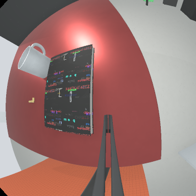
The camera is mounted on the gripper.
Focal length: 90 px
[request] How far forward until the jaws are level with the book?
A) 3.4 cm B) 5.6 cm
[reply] B) 5.6 cm
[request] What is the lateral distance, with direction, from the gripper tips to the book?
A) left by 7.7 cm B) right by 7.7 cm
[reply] A) left by 7.7 cm
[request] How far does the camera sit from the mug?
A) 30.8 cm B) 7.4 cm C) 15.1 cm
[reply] C) 15.1 cm
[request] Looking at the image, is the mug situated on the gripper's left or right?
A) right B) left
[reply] B) left
